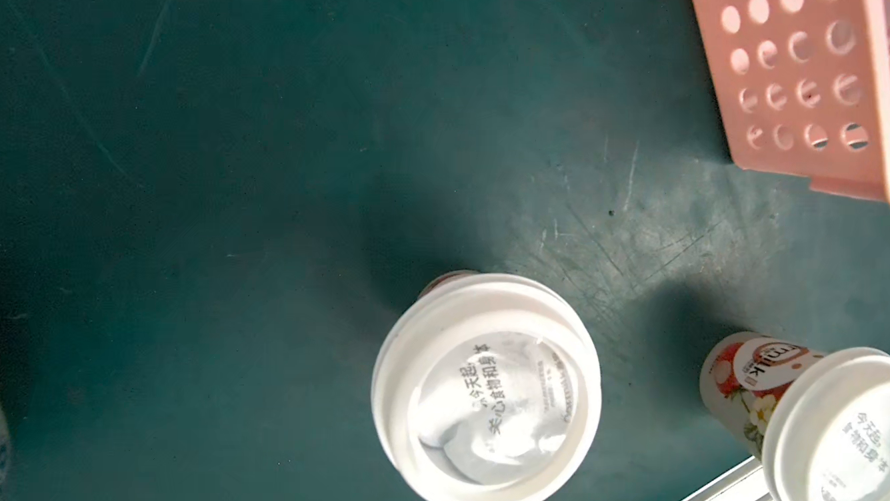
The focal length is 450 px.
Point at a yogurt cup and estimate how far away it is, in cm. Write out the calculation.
Position in the image: (836, 418)
Edges: (765, 475), (886, 354)
Span in pixels = sqrt((886 - 765)^2 + (475 - 354)^2) = 171 px
True span: about 6.3 cm
Distance = focal length * true span / span in pixels = 450 * 6.3 / 171 = 16.6 cm
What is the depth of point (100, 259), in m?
0.163
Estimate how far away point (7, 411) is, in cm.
16.9
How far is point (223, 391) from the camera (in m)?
0.185
